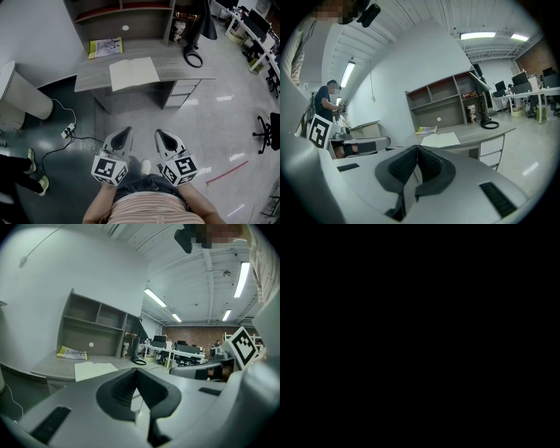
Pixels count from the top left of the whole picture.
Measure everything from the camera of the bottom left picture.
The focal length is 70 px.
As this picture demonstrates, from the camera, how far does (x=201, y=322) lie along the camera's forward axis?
3.91 m

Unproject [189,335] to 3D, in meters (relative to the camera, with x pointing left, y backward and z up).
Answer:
(-3.314, -4.241, 0.056)

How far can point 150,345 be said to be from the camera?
3.19 meters

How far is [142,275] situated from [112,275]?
26.12 inches

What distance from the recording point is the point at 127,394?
78 millimetres

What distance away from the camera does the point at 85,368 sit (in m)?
0.36

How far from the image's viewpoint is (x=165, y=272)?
5.004 ft

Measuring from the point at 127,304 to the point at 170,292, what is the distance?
2.30 metres

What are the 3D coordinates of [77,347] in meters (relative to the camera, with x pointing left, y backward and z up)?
(0.639, -0.568, -0.129)

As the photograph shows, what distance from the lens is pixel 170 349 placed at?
2560 millimetres

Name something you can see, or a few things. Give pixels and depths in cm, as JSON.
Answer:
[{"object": "notebook", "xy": [93, 369], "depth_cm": 38.5}]

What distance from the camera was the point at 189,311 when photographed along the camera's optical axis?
3255 millimetres

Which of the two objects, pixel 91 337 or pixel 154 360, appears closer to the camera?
pixel 91 337

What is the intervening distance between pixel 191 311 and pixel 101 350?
14.109 feet

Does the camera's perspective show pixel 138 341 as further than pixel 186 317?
No

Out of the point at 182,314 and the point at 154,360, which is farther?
the point at 182,314

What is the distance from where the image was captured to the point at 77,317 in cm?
54.0

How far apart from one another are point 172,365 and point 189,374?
317.7cm
